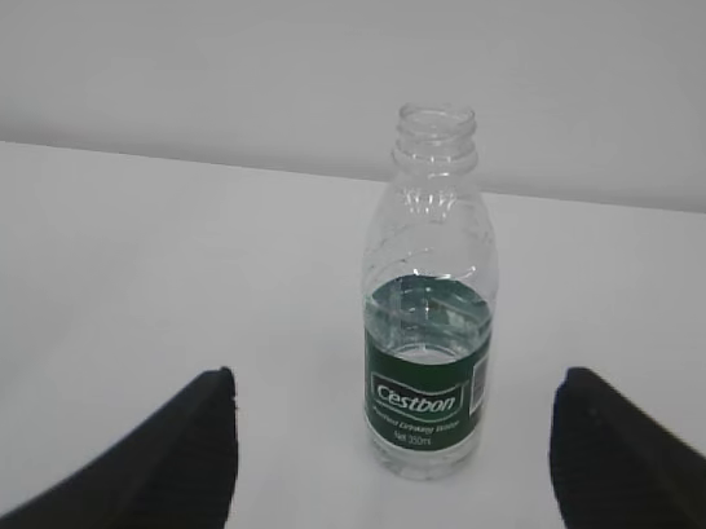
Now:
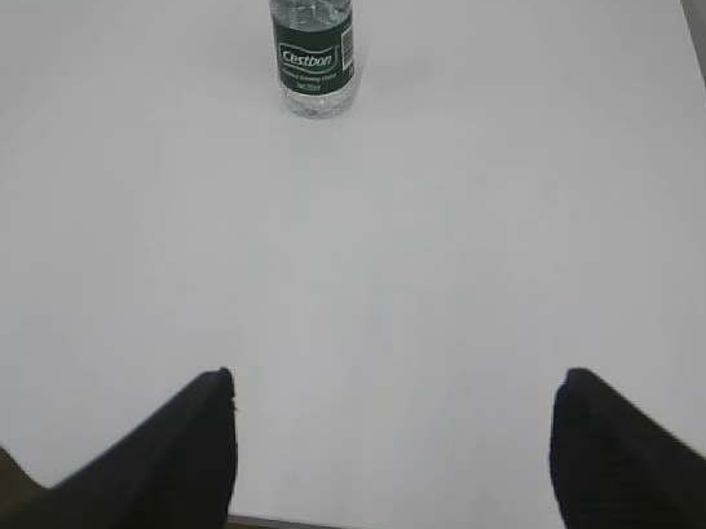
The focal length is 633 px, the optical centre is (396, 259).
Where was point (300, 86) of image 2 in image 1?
[399, 436]
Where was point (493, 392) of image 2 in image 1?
out of view
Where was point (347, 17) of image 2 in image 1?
[484, 342]
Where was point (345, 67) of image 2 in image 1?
[474, 410]
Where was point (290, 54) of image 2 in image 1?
[388, 391]
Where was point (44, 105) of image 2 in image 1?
[19, 436]
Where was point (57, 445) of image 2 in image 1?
out of view
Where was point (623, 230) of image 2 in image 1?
out of view
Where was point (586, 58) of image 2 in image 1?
out of view
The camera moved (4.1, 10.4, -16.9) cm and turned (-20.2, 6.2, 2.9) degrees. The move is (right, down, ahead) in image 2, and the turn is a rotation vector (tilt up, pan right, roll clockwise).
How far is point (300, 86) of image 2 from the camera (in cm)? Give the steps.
Same point in image 1: (399, 436)
Lens distortion: small
With the camera's turn undone = (399, 436) rotated by (20.2, -6.2, -2.9) degrees = (334, 210)
Parallax in y = 210 - 86 = 124 px
Pixels from centre = 210 - 259 = -49 px
Depth = (focal length × move down - pixels from centre × move ahead) / parallax = (633 × 10.4 - (-49) × (-16.9)) / 124 = (6583.2 - 828.1) / 124 = 5755.1 / 124 = 46.4 cm
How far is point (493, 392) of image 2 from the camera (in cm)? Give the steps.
Same point in image 1: out of view, so can't triangulate
Estimated depth ≈ 36.4 cm
